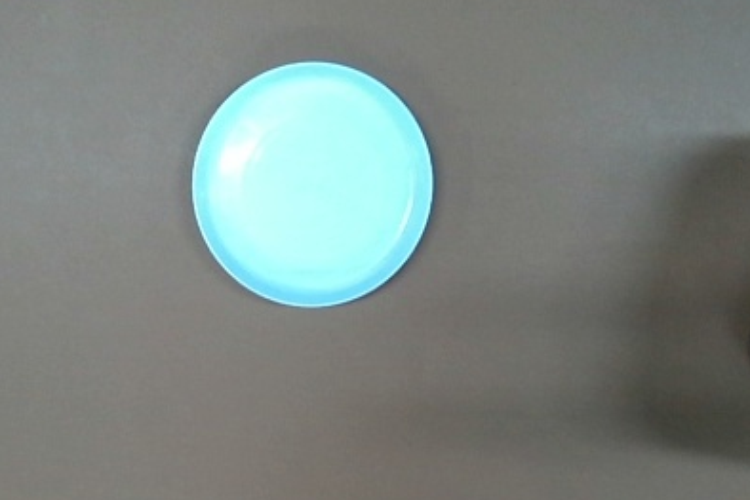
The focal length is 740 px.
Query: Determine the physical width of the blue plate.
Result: About 184 mm across.
